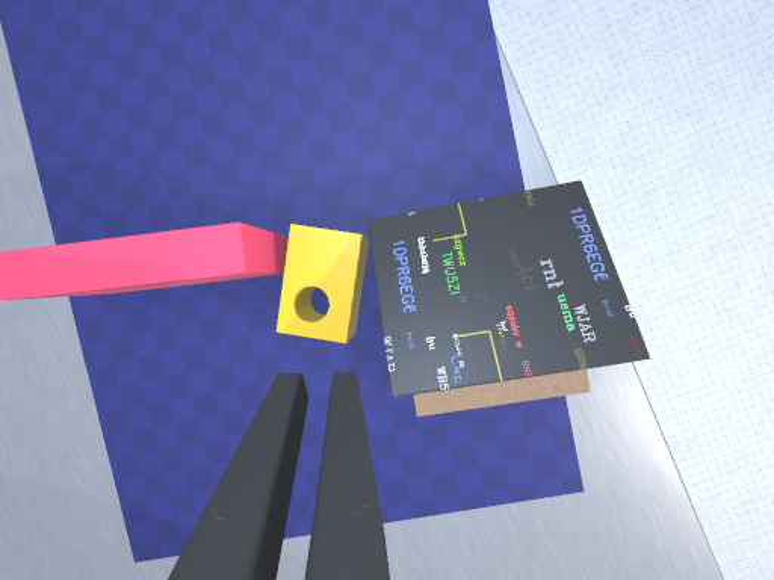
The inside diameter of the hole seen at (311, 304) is 2 cm.
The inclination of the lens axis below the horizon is 85 degrees.
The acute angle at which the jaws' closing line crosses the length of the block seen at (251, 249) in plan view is 6 degrees.
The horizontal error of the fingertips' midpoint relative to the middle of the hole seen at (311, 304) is 3 cm.
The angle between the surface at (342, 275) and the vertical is 90 degrees.
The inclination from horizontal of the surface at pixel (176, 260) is 0 degrees.
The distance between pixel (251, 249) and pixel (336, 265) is 4 cm.
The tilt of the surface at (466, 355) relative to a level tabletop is 21 degrees.
